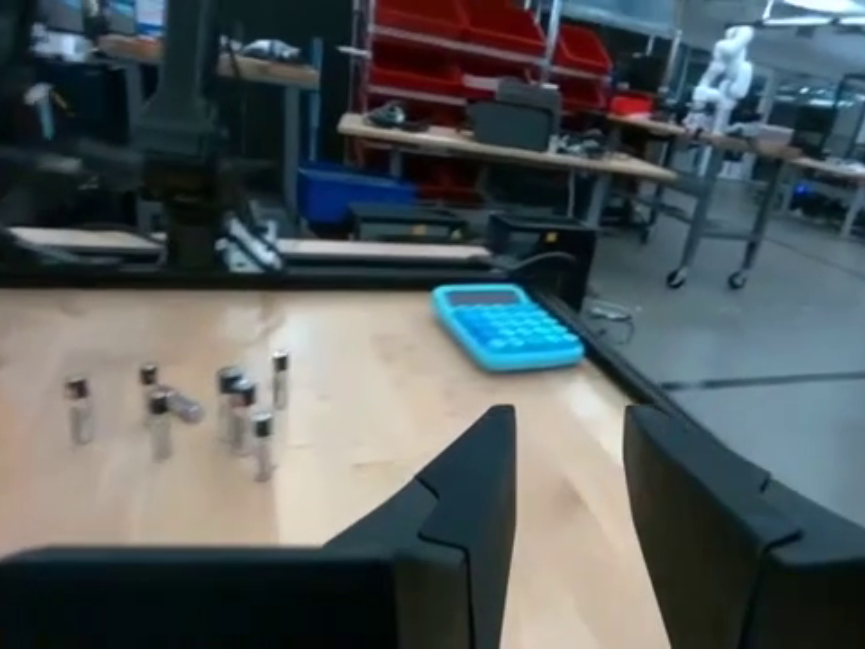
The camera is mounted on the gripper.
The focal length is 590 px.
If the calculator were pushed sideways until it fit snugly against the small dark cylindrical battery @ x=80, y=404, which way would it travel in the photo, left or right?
Left.
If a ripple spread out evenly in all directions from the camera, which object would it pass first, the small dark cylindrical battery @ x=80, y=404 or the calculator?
The small dark cylindrical battery.
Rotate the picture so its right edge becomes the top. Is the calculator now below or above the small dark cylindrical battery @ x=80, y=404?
Above.
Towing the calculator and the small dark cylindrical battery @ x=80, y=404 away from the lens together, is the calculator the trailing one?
No.
